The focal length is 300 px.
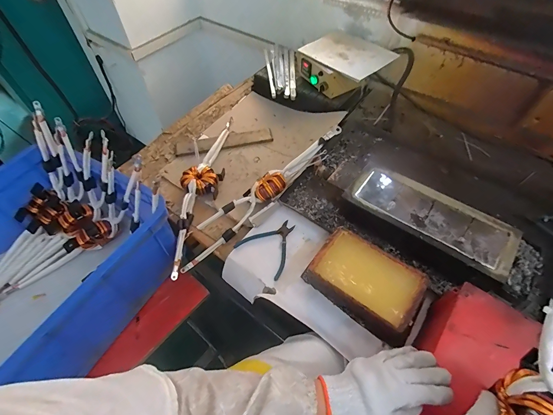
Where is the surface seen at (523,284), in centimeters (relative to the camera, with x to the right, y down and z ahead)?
(44.7, 14.0, 53.9)

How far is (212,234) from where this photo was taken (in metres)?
0.757

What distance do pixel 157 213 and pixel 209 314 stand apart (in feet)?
2.754

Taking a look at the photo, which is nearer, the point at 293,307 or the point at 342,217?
the point at 293,307

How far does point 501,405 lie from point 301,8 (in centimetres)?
123.2

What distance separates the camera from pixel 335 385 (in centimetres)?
40.1

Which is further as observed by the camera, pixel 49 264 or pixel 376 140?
pixel 376 140

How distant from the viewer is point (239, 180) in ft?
2.807

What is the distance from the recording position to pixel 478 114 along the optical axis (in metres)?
0.943

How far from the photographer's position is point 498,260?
1.868 feet

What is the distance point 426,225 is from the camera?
623 mm

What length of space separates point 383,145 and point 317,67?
32.8 centimetres

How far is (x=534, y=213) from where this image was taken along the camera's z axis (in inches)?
28.36

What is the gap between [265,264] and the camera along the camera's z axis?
66.0 centimetres

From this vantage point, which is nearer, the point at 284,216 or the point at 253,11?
the point at 284,216

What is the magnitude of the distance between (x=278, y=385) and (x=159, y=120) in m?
1.678

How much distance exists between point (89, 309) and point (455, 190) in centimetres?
86.4

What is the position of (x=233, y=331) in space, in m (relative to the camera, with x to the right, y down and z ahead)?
(-0.190, 0.546, 1.311)

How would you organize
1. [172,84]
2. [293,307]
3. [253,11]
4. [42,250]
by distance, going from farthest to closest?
[172,84], [253,11], [42,250], [293,307]

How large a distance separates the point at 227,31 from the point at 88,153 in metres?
1.057

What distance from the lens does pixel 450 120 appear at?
991 millimetres

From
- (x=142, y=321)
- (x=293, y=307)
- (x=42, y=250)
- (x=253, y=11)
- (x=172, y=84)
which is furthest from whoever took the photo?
(x=172, y=84)

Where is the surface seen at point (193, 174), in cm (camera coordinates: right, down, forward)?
(-22.8, -9.0, 81.6)
